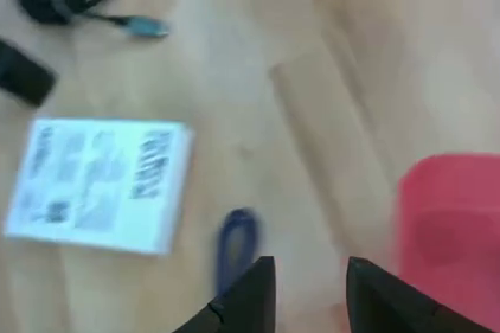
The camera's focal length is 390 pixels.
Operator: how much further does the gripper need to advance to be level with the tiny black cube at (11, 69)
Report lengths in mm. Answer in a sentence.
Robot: In the pointing direction, the distance still to close between the jaws and the tiny black cube at (11, 69) is 182mm.
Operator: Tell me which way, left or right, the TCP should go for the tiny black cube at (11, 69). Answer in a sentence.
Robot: Measured against the claw, the tiny black cube at (11, 69) lies left.
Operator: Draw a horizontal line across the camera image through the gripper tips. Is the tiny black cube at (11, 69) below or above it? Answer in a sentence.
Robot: In the camera image, the tiny black cube at (11, 69) is above the gripper tips.
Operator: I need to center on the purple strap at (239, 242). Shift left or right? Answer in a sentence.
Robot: Measured against the claw, the purple strap at (239, 242) lies left.
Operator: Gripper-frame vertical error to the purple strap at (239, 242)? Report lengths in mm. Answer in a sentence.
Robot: The gripper's vertical error to the purple strap at (239, 242), expressed in its own frame, is 45mm down.
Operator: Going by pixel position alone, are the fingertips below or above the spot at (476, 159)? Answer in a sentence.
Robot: In the picture, the fingertips are below the spot at (476, 159).
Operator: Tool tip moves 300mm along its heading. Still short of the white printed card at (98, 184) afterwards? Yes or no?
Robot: No
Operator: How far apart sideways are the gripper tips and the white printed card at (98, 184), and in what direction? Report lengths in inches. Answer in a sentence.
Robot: The left-right offset of the white printed card at (98, 184) with respect to the end effector is 5.0in to the left.
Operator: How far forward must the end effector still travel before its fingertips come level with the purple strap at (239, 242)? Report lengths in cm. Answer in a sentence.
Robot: Along where the gripper points, the separation between its tips and the purple strap at (239, 242) is 11.7cm.
